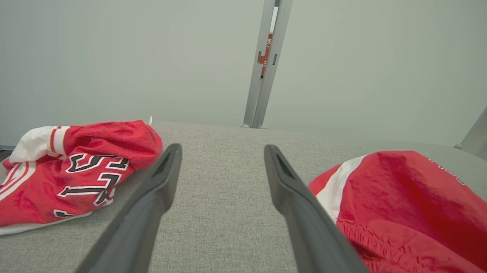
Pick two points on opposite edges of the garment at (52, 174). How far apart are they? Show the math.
Physical size ≈ 10.5 cm
Edge pixels: (41, 127), (64, 221)
Size in pixels = √((64 − 41)² + (221 − 127)²) = 97 px
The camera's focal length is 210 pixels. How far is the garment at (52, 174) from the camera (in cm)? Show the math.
Depth = focal length × physical size ÷ size in pixels = 210 × 10.5 ÷ 97 = 22.7 cm
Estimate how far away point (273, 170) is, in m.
0.090
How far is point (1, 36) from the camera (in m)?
0.597
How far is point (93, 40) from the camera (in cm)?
62.2
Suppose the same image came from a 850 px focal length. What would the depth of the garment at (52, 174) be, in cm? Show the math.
Depth = focal length × physical size ÷ size in pixels = 850 × 10.5 ÷ 97 = 92.0 cm
